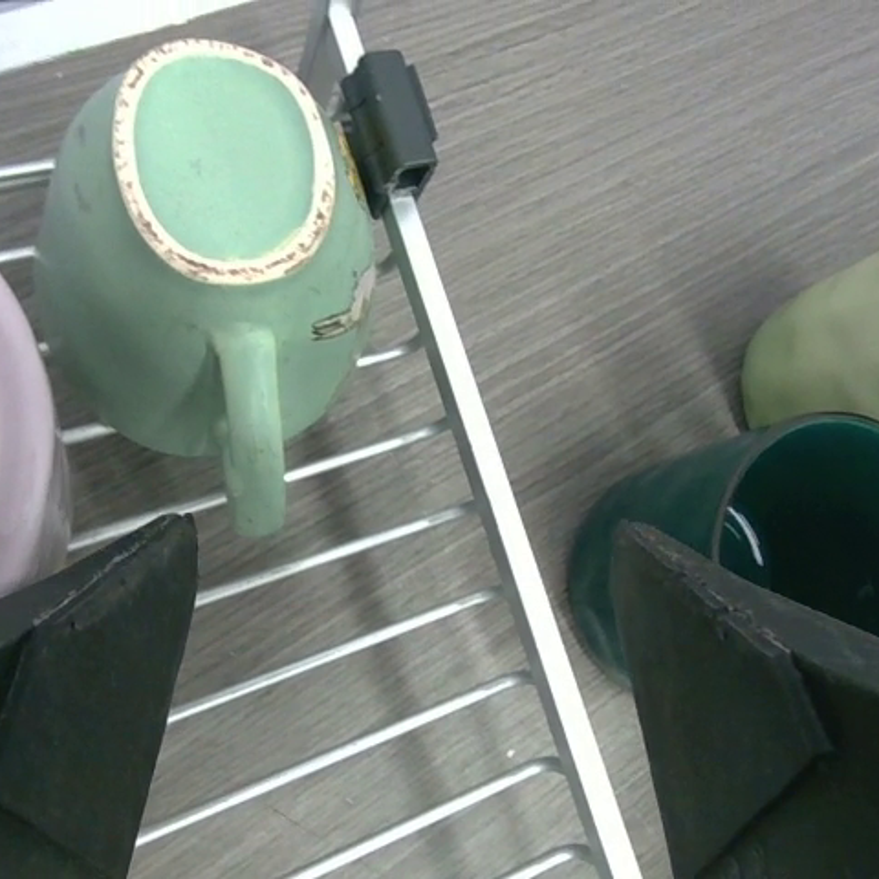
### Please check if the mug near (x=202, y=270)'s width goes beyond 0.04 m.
yes

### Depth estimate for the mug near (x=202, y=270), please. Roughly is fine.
Its depth is about 0.14 m.

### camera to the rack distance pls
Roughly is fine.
The depth is 0.21 m.

